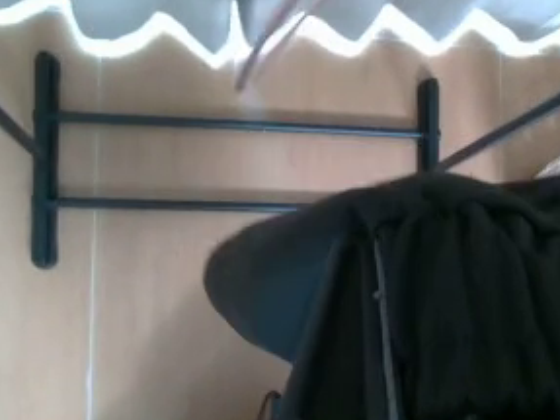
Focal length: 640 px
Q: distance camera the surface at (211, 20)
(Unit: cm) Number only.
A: 118.9
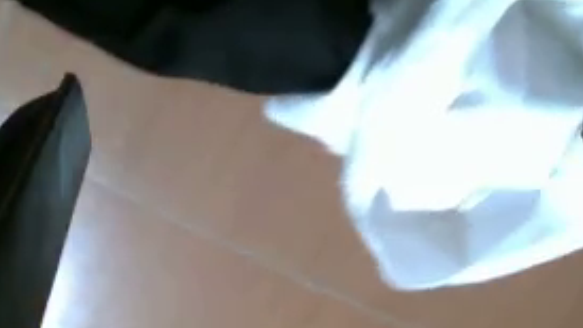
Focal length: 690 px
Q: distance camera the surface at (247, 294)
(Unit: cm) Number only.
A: 73.9
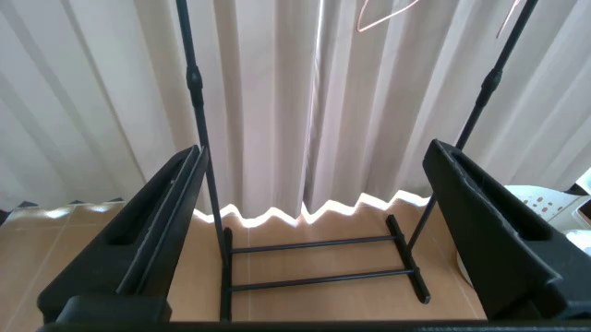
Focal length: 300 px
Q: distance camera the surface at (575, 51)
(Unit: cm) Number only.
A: 101.4
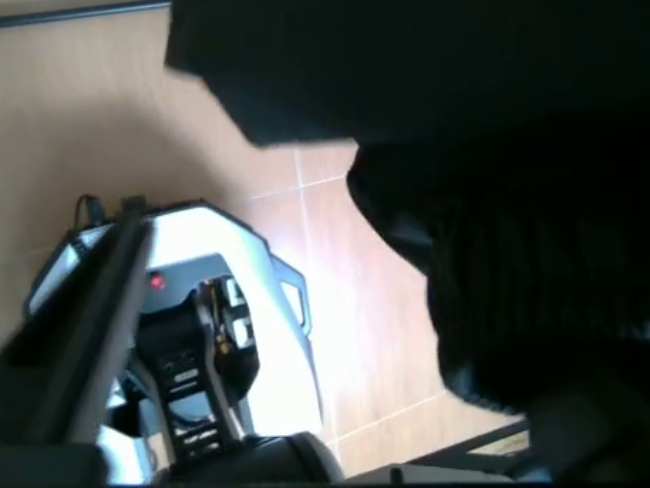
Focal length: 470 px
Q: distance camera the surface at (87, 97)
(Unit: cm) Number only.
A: 92.2
